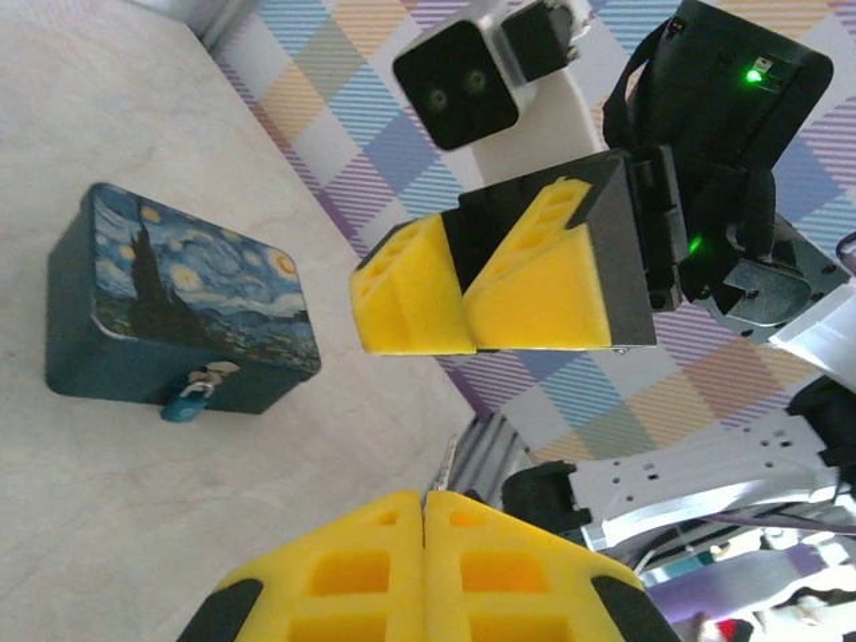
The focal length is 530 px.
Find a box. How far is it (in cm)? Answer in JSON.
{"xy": [175, 301], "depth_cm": 34.4}
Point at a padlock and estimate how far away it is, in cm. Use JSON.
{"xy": [189, 396], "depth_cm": 36.9}
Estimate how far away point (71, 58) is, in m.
0.525
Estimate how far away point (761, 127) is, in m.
0.225
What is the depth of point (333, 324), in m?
0.607
